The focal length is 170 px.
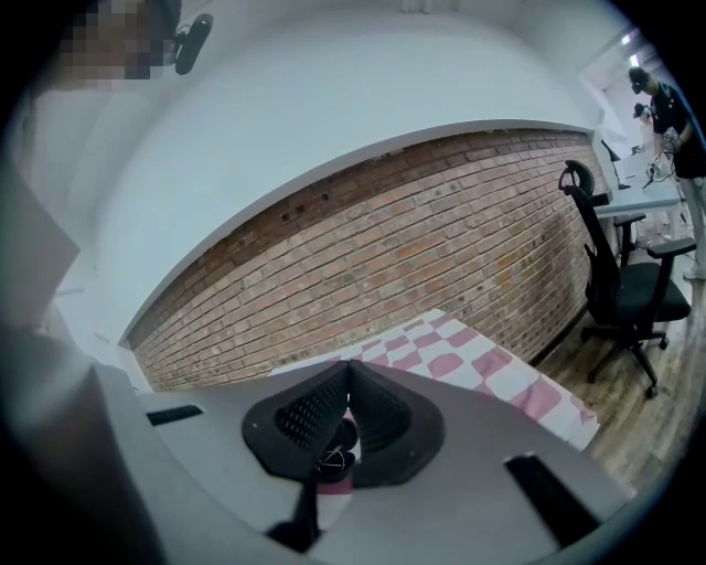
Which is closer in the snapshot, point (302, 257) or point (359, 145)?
point (359, 145)

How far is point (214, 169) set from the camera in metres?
0.510

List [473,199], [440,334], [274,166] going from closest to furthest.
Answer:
1. [440,334]
2. [274,166]
3. [473,199]

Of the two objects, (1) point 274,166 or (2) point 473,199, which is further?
(2) point 473,199

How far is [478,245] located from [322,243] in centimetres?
68.0

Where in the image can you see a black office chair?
[618, 286]

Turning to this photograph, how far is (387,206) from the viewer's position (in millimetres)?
638

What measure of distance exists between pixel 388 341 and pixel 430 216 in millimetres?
527

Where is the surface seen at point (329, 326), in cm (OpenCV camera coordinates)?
(-10.7, 19.4, 69.4)

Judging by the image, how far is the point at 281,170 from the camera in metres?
0.507

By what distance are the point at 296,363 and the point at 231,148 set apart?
1.006 meters

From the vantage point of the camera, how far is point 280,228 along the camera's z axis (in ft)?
2.181

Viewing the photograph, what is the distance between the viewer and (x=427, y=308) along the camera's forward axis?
2.191 feet

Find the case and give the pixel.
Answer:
(333,454)

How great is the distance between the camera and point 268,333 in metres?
0.713

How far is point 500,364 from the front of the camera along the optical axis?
10.15 inches

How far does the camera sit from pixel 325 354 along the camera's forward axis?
27.66 inches

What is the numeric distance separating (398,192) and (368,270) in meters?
0.350

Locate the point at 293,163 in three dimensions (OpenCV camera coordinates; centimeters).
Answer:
(-21.4, -41.5, 50.3)
